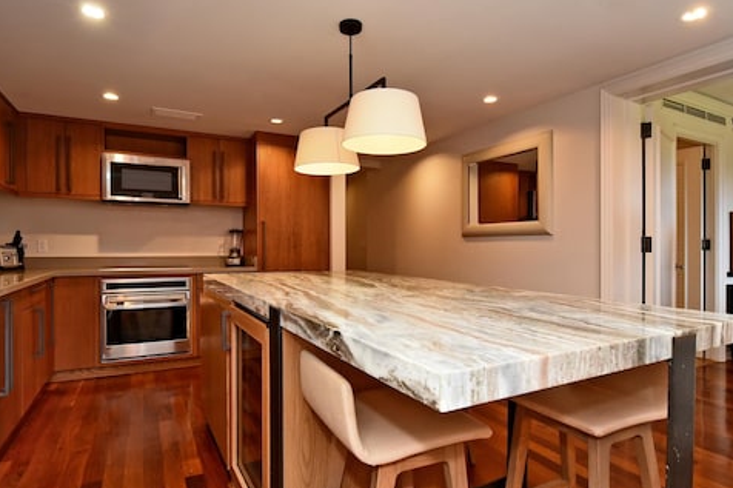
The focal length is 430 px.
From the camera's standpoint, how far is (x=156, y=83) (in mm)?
2819

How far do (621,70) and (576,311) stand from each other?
226 centimetres

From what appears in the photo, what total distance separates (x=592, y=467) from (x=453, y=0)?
1.89 meters

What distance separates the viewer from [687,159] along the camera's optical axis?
4368mm

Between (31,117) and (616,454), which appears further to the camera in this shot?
(31,117)

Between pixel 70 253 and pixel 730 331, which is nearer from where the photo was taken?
pixel 730 331

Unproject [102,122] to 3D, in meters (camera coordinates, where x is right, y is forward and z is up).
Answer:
(-2.35, 3.65, 1.08)

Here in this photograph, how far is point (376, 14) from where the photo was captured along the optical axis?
2051 mm

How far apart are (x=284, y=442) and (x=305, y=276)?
1320 mm

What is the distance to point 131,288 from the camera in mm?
3423

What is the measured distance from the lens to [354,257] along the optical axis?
649 centimetres

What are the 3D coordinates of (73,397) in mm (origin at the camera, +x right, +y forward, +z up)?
(-2118, 2923, -1111)

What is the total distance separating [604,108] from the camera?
301cm

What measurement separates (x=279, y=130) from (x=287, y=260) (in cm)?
125

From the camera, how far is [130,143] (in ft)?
13.1

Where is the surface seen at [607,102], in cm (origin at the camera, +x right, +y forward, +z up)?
(162, 301, 96)

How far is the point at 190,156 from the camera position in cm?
401

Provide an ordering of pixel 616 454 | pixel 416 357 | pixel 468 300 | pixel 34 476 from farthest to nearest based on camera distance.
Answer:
pixel 616 454
pixel 34 476
pixel 468 300
pixel 416 357

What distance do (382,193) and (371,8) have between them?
3403mm

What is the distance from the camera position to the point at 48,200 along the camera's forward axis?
3.71 m

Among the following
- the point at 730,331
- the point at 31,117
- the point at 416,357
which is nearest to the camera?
the point at 416,357

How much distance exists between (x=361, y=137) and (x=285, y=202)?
2470 mm

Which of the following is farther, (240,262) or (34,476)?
(240,262)
